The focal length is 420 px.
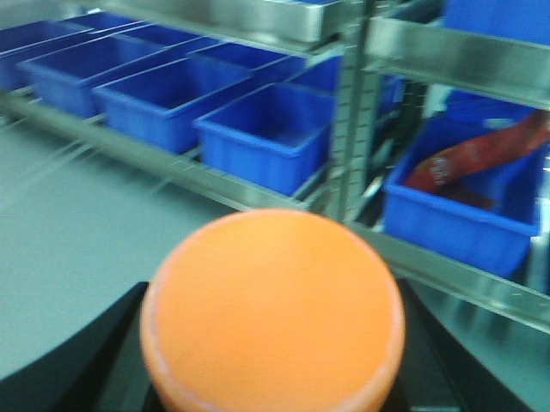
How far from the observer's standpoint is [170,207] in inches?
68.46

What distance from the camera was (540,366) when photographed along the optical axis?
105.2 centimetres

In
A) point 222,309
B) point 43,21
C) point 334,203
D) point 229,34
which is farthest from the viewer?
point 43,21

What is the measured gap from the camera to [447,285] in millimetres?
1088

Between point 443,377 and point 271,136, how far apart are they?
4.712ft

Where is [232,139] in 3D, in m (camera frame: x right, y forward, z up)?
(-0.093, 1.211, 0.136)

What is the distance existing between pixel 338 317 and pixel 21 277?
1636mm

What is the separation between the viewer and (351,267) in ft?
0.348

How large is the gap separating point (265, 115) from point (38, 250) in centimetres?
96.6

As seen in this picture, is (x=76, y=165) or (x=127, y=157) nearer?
(x=127, y=157)

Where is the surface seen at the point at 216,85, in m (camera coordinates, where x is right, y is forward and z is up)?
(-0.191, 1.667, 0.400)

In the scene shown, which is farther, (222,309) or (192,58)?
(192,58)

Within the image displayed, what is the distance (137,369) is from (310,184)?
114.9 cm

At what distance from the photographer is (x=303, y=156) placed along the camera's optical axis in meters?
1.168

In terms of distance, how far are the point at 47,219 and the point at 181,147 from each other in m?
0.706

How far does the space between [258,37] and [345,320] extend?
3.049ft

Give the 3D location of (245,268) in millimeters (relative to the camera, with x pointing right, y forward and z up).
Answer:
(-5, 110, -21)

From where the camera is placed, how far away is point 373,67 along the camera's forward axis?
87.9cm

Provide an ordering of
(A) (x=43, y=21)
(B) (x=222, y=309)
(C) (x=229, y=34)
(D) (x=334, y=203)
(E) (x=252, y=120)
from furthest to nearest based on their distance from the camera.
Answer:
(A) (x=43, y=21), (E) (x=252, y=120), (D) (x=334, y=203), (C) (x=229, y=34), (B) (x=222, y=309)

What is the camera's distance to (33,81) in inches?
67.19

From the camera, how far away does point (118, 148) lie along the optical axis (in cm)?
152.0

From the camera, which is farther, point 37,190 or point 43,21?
point 43,21

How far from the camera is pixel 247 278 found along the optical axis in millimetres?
107
